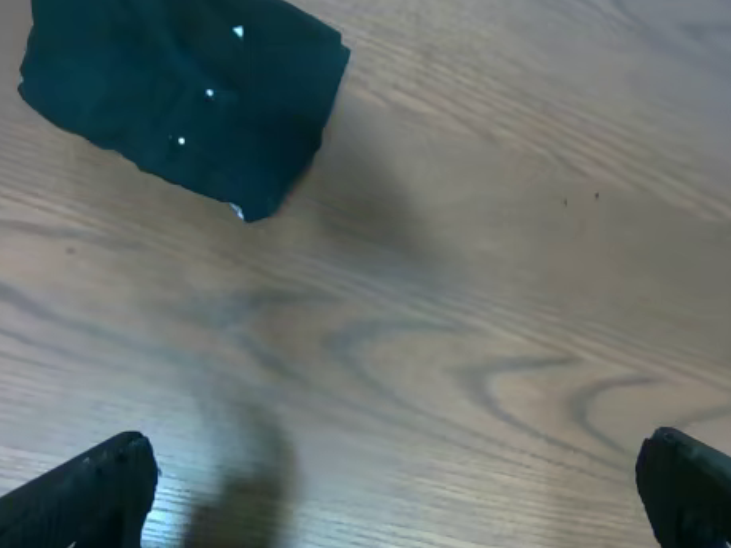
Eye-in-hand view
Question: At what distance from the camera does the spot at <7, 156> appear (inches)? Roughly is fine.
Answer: 15

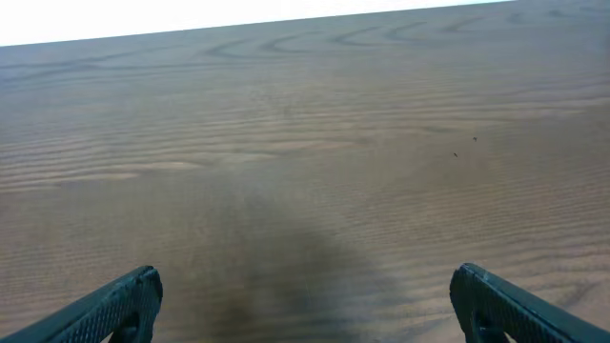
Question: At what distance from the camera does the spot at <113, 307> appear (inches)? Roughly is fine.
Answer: 3

